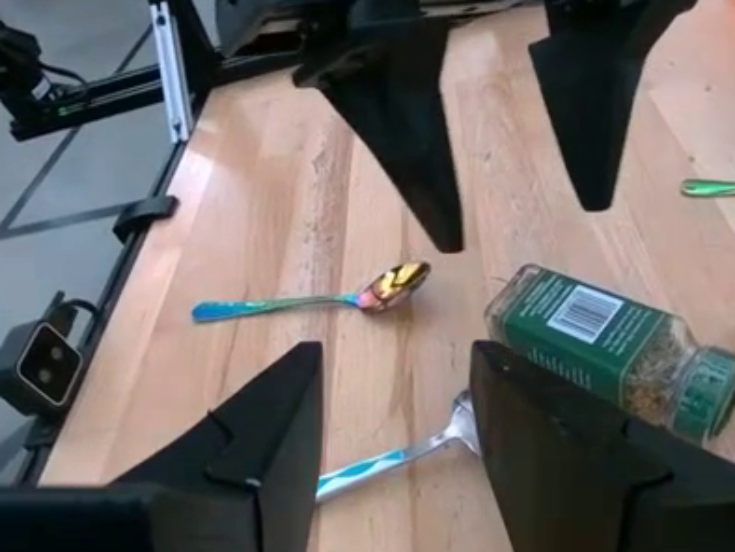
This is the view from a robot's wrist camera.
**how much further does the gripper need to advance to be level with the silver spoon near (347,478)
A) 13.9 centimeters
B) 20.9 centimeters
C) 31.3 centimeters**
A

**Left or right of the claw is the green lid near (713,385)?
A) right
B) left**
A

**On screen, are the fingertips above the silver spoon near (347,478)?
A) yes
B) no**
A

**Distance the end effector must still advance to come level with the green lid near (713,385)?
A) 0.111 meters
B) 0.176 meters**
A

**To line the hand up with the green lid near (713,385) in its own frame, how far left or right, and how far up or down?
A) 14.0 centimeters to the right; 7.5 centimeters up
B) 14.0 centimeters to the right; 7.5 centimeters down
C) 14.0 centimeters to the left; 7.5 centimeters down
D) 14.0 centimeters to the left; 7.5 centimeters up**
B

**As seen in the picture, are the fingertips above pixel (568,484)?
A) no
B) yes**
B

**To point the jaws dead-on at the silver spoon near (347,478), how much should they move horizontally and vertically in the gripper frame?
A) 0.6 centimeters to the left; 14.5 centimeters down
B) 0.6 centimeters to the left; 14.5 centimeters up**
A

